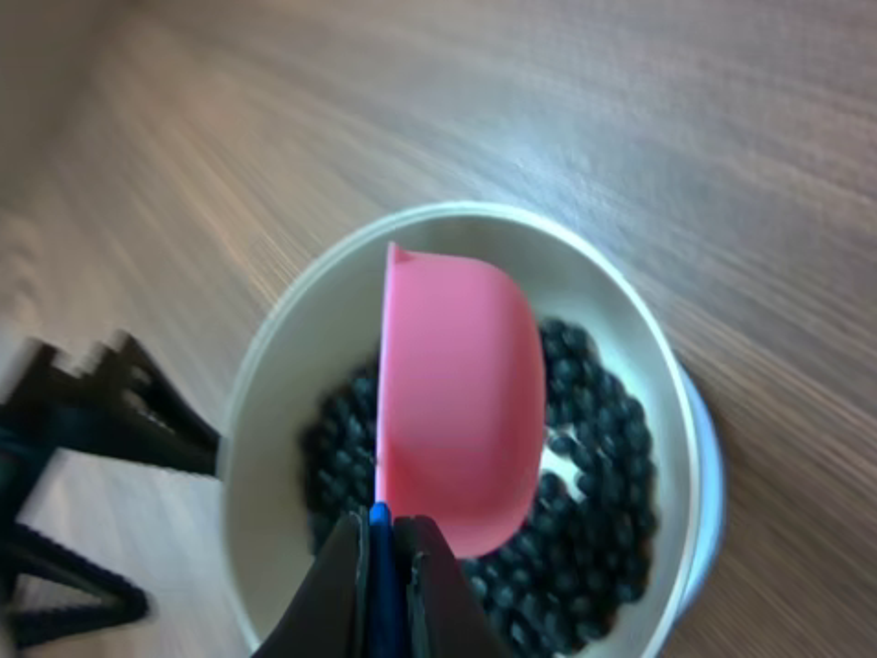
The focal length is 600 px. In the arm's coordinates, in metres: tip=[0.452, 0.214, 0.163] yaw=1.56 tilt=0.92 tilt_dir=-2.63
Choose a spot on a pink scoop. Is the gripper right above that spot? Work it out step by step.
Pink scoop: at (462, 375)
Going straight down, the gripper lands at: (481, 541)
Error right in the image ≈ 0.003 m
Error up in the image ≈ 0.033 m
Image right, in the arm's axes = (cos(yaw), sin(yaw)) = (cos(1.56), sin(1.56)) = (0.011, 1.000)
Image up, in the arm's axes = (-sin(yaw), cos(yaw)) = (-1.000, 0.011)
Move = error right · image right + error up · image up = 0.003 · (0.011, 1.000) + 0.033 · (-1.000, 0.011) = (-0.033, 0.003) m
New position = tip + move = (0.452, 0.214) + (-0.033, 0.003) = (0.419, 0.217) m
Length of the move = √((-0.033)² + 0.003²) = 0.033 m
Lined up (within 0.02 m)? 0.033 ≥ 0.02, so no
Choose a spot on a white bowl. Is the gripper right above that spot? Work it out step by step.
White bowl: at (315, 339)
Going straight down, the gripper lands at: (481, 541)
Error right in the image ≈ -0.095 m
Error up in the image ≈ 0.074 m
Image right, in the arm's axes = (cos(yaw), sin(yaw)) = (cos(1.56), sin(1.56)) = (0.011, 1.000)
Image up, in the arm's axes = (-sin(yaw), cos(yaw)) = (-1.000, 0.011)
Move = error right · image right + error up · image up = -0.095 · (0.011, 1.000) + 0.074 · (-1.000, 0.011) = (-0.075, -0.094) m
New position = tip + move = (0.452, 0.214) + (-0.075, -0.094) = (0.377, 0.120) m
Length of the move = √((-0.075)² + (-0.094)²) = 0.120 m
Lined up (within 0.02 m)? 0.120 ≥ 0.02, so no
